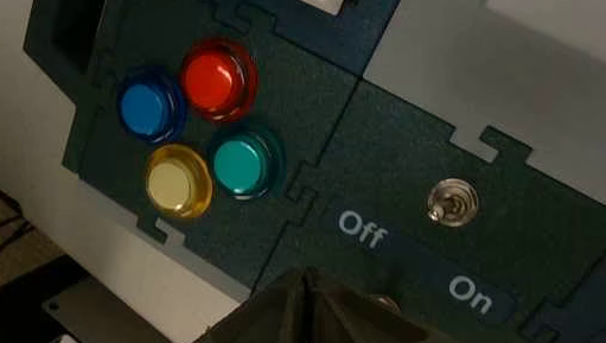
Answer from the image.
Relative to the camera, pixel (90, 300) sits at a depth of 51 cm.
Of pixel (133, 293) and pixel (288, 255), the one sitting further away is pixel (133, 293).
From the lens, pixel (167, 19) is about 21 cm away.
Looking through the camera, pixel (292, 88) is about 19 cm away.
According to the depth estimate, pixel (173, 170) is 21 cm from the camera.
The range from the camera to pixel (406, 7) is 17 cm.
